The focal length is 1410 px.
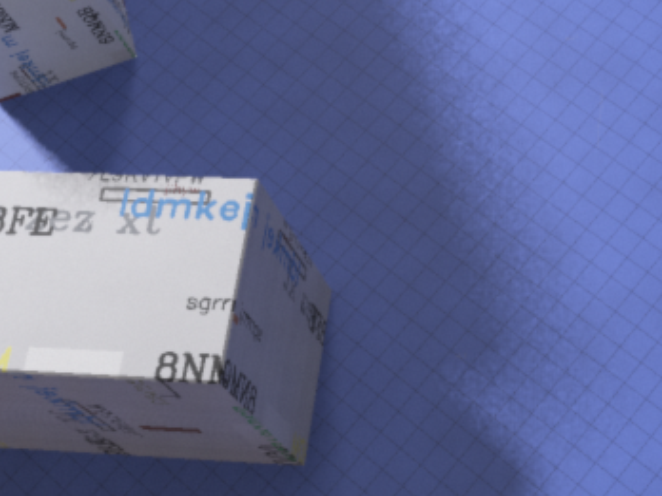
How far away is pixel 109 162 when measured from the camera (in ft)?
1.845

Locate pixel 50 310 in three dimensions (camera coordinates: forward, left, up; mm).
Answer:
(432, 81, -18)

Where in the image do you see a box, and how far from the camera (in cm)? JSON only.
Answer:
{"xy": [25, 310], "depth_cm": 43.4}

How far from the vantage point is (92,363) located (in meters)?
0.422

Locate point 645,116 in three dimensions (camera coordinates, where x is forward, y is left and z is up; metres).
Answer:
(0.516, -0.117, 0.049)

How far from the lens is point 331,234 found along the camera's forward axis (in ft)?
1.732

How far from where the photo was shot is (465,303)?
0.505 meters

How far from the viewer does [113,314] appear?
42.7 cm

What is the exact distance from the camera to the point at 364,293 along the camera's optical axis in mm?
516

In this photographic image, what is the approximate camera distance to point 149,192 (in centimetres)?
44.0

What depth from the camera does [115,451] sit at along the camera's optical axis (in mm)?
509
